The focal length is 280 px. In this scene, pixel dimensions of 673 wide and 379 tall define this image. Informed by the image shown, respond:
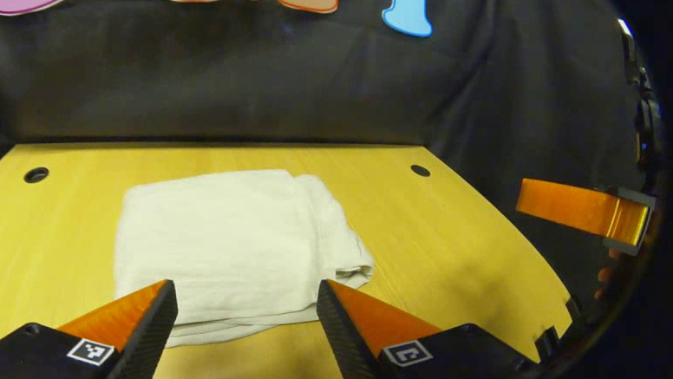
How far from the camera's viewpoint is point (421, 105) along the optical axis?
647 mm

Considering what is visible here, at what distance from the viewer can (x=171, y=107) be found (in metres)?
0.396

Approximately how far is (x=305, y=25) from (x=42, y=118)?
0.535 m

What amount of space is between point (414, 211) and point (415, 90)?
325 millimetres

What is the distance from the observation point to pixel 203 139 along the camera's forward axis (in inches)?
18.96

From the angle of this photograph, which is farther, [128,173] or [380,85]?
[380,85]

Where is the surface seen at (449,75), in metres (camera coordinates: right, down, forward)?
(0.318, -0.315, 0.632)

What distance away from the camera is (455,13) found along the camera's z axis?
0.532m

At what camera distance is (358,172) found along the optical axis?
22.18 inches

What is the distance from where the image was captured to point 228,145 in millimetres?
507

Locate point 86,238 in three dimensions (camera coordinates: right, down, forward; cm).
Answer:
(-30.4, 8.1, 23.9)

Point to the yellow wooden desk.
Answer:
(460, 258)

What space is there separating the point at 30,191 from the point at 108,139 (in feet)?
0.662

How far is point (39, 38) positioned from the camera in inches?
6.80

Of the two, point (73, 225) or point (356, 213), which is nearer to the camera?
point (73, 225)

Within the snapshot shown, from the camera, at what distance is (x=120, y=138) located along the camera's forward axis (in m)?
0.401

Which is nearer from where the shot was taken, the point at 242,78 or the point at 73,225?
the point at 73,225

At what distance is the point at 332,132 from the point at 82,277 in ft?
1.759
